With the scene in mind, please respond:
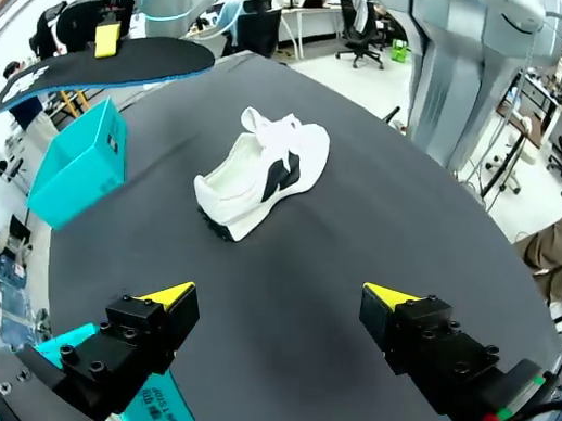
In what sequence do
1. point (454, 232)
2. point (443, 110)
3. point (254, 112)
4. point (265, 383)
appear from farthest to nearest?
point (443, 110), point (454, 232), point (254, 112), point (265, 383)

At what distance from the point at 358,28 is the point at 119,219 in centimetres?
288.6

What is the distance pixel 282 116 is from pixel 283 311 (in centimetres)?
46.6

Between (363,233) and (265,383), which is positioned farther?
(363,233)

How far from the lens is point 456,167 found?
72.2cm

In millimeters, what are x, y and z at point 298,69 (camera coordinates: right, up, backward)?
(222, 1714, -2422)

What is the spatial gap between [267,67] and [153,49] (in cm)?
74.3

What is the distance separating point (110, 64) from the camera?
0.13m

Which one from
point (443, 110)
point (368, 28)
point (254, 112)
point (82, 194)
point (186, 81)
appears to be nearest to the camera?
point (254, 112)

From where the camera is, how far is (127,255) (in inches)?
14.50

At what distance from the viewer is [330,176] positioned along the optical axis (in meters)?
0.43

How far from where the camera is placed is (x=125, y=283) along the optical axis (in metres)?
0.34

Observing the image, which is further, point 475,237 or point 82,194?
point 82,194

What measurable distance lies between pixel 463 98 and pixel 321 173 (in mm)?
571

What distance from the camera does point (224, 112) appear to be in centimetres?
60.6

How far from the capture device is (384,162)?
44.4cm

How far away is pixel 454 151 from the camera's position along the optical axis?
0.65 m

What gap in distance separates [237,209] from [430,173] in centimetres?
40.5

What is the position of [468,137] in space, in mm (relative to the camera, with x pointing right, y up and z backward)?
(669, 252, -583)

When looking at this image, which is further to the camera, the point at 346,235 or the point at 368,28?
the point at 368,28

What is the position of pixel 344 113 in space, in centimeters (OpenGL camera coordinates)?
(16.9, 25.6, -55.2)

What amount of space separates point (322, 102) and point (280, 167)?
0.35m

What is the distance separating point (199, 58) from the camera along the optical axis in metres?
0.19
